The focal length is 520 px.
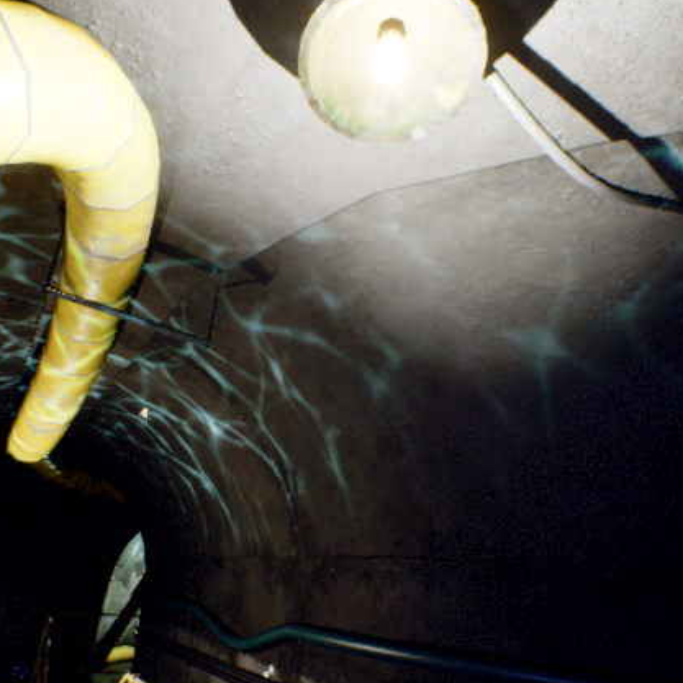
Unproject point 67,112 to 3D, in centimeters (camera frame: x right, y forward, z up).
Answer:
(-80, 155, 66)

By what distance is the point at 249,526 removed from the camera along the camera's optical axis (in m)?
5.30

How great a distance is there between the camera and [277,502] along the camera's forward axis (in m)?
4.82

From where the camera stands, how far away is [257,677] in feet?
14.8

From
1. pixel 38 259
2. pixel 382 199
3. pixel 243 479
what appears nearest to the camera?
pixel 382 199

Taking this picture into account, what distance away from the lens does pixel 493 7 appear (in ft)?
6.14

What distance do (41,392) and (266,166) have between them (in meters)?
2.71

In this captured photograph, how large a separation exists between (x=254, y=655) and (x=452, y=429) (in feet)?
10.7

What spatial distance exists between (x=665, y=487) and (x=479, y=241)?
1725mm

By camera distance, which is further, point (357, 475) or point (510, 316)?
point (357, 475)

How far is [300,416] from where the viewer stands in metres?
4.16

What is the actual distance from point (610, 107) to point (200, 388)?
3797 mm

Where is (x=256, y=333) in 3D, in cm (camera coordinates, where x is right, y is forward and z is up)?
(-64, 385, 4)

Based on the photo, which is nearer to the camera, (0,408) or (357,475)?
(357,475)

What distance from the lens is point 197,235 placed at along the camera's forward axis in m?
2.98

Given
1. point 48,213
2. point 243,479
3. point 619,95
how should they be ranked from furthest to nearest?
point 243,479 > point 48,213 > point 619,95

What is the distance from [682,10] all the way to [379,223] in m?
1.42

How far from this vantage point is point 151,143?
2133 millimetres

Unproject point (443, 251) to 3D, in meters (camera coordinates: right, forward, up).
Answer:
(0.53, 2.94, 0.46)

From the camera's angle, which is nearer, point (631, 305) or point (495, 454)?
point (631, 305)

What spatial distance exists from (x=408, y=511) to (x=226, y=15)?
3008mm

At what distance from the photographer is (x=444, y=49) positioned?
1553 millimetres

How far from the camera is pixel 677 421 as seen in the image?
2.98 metres
